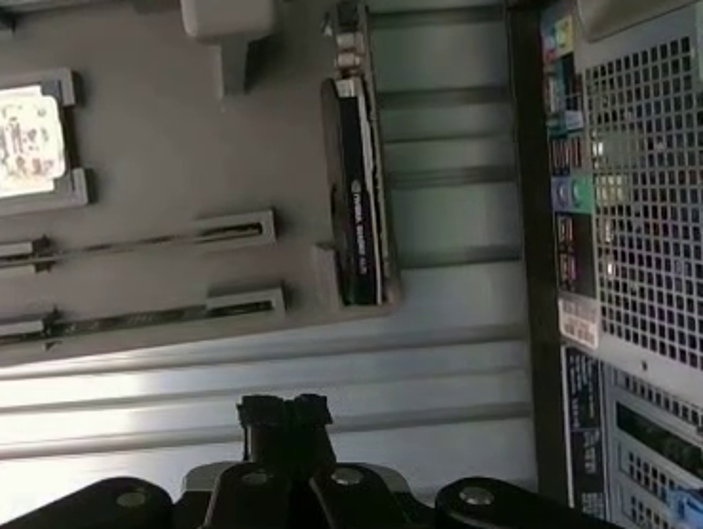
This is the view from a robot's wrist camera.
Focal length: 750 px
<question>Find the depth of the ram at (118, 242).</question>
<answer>About 34.6 cm.</answer>
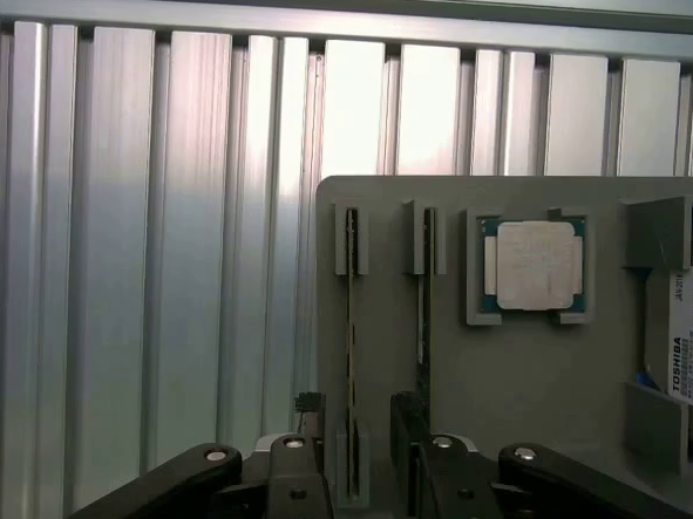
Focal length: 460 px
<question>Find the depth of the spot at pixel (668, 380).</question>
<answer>About 22.0 cm.</answer>
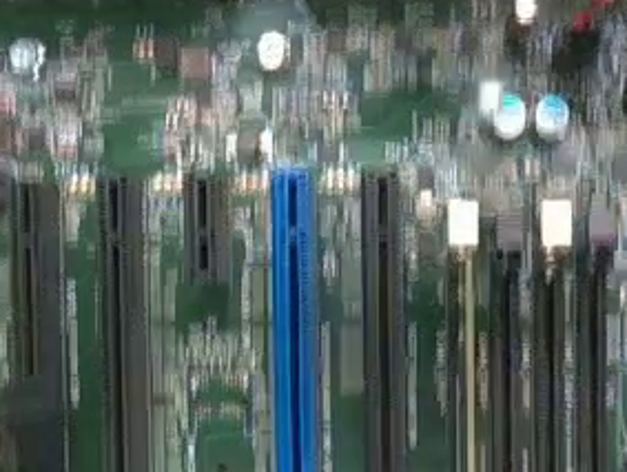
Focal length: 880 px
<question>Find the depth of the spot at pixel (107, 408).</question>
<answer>About 21.1 cm.</answer>
